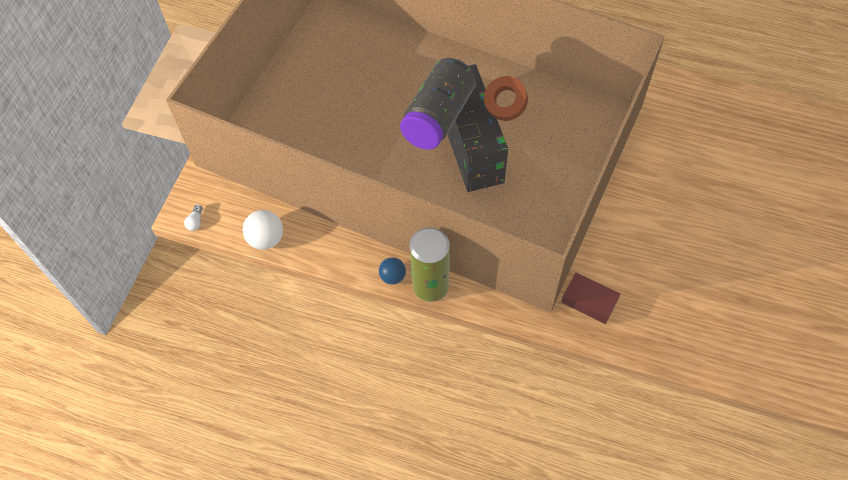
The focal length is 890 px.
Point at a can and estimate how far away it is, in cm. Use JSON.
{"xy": [430, 264], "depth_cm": 117.9}
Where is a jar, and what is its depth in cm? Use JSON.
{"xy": [438, 103], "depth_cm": 124.0}
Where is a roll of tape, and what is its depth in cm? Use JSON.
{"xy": [497, 89], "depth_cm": 130.4}
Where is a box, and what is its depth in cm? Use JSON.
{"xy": [478, 142], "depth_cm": 129.8}
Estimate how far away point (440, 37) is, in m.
1.517
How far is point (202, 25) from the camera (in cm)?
240.3
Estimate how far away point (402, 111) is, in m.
1.446
